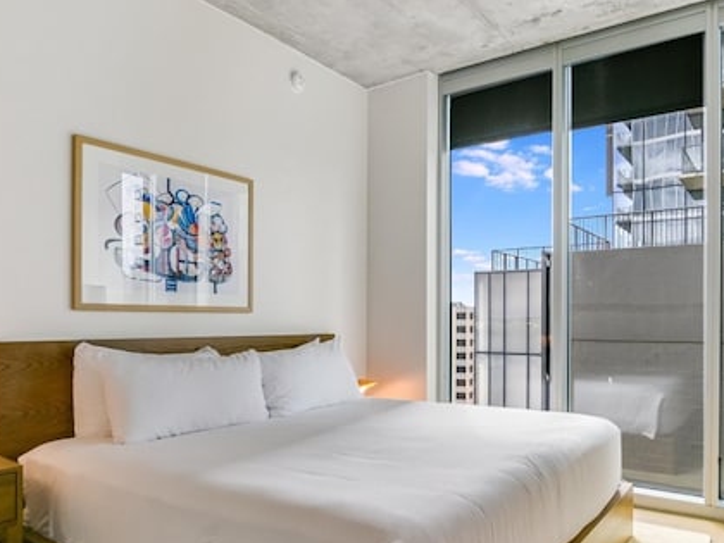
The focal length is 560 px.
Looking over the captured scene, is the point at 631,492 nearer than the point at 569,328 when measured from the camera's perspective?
Yes

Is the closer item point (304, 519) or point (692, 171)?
point (304, 519)

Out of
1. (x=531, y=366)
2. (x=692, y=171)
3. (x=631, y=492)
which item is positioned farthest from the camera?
(x=531, y=366)

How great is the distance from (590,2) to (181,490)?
3.28 metres

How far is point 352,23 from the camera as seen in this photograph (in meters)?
3.60

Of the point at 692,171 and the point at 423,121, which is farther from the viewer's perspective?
the point at 423,121

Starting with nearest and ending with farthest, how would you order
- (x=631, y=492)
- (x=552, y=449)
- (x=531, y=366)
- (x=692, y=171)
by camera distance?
(x=552, y=449), (x=631, y=492), (x=692, y=171), (x=531, y=366)

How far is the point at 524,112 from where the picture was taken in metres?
4.01

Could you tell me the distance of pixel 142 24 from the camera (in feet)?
10.3

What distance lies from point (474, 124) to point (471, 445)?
284 cm

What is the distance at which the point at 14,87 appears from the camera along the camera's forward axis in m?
2.67

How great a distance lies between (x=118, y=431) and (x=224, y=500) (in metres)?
0.99

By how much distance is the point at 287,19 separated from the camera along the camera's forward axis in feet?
11.8

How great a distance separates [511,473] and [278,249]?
94.1 inches

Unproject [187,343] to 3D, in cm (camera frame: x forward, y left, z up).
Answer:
(310, 92, -40)

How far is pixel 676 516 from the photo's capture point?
303cm

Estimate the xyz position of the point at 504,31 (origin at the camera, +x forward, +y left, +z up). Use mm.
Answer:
(3628, -925, 1528)

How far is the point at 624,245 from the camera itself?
11.3ft

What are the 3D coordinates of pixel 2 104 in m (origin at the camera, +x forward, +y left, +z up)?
(2.63, 1.50, 0.69)

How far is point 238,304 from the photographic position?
11.3 ft

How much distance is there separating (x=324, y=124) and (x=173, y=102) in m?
1.20

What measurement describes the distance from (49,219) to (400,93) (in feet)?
8.65

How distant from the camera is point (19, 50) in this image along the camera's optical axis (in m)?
2.69
